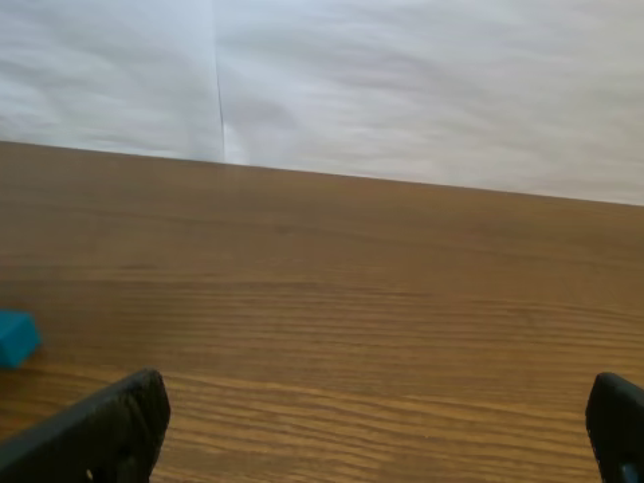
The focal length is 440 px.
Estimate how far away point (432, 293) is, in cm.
41.8
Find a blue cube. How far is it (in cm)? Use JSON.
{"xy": [4, 337], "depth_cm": 29.1}
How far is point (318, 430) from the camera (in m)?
0.281
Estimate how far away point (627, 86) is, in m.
0.561
